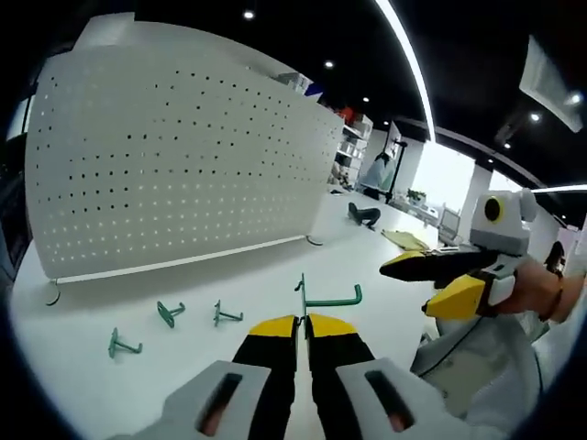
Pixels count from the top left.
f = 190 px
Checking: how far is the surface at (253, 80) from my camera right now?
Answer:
approximately 266mm
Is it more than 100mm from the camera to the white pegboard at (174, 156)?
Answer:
yes
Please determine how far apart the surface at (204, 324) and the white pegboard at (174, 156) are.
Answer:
approximately 255mm
